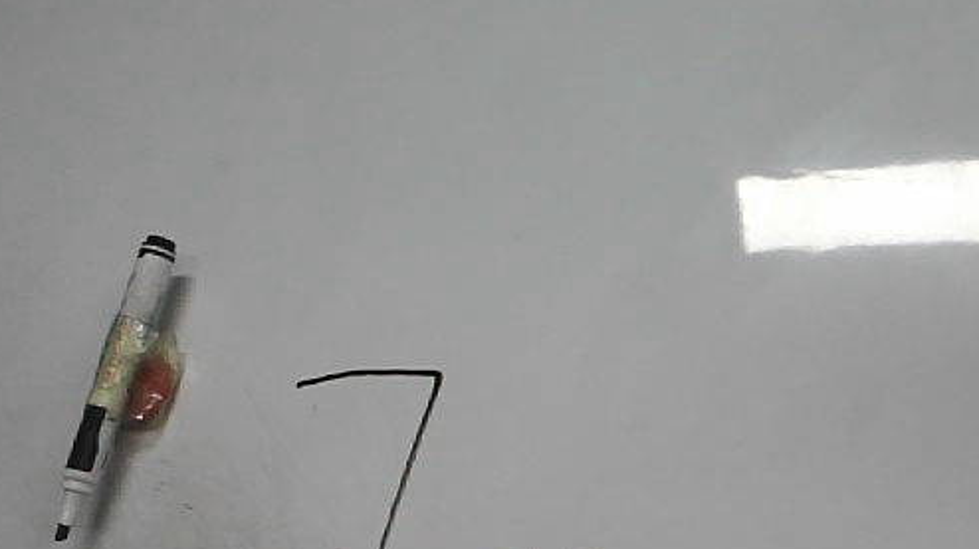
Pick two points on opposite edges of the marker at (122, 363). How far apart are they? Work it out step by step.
Actual span ~ 13.7 cm
Edges: (60, 539), (167, 238)
Apparent span = sqrt((167 - 60)**2 + (539 - 238)**2) = 319 px
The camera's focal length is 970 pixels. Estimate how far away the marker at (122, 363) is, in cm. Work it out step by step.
Distance from the camera = focal length * actual span / apparent span = 970 * 13.7 / 319 = 41.7 cm
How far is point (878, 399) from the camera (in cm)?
32.9
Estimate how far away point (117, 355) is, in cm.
42.3
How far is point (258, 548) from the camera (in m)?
0.40
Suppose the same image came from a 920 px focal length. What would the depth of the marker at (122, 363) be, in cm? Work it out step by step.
Distance from the camera = focal length * actual span / apparent span = 920 * 13.7 / 319 = 39.5 cm
